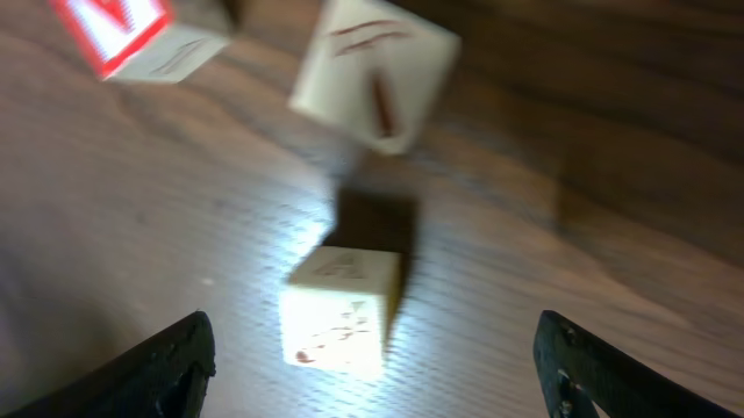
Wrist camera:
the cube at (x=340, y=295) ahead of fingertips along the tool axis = 2 cm
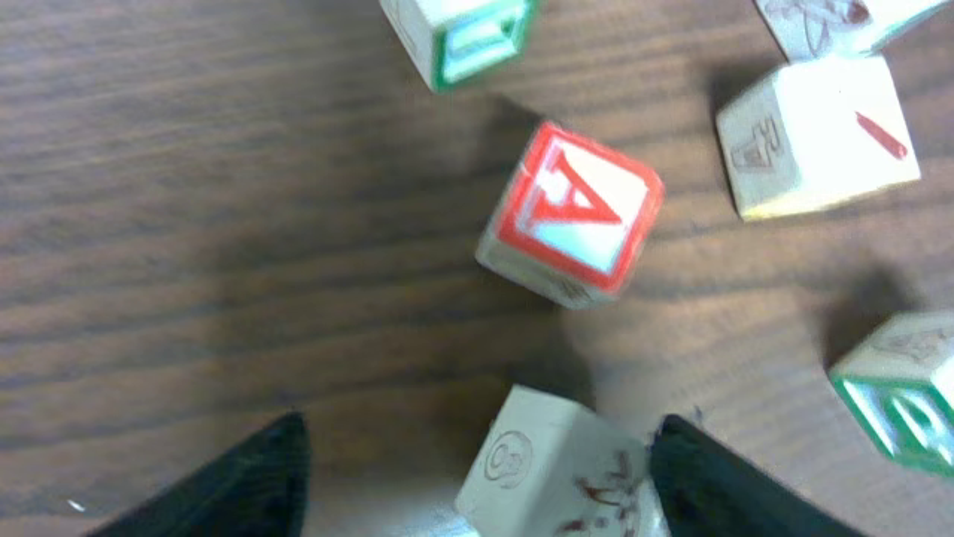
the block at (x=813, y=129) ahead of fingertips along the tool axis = 5 cm
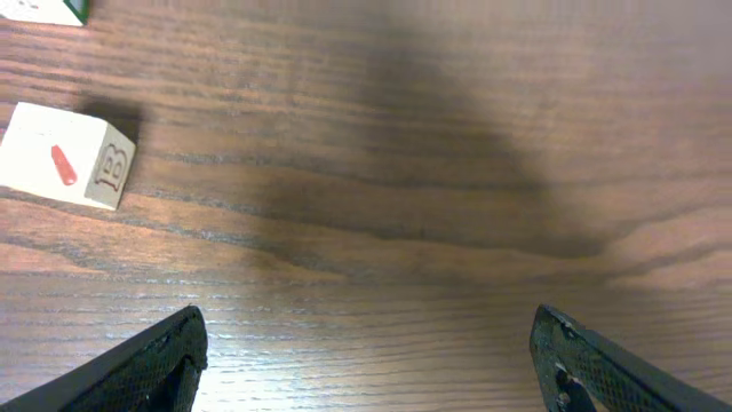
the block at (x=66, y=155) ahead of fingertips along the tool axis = 6 cm
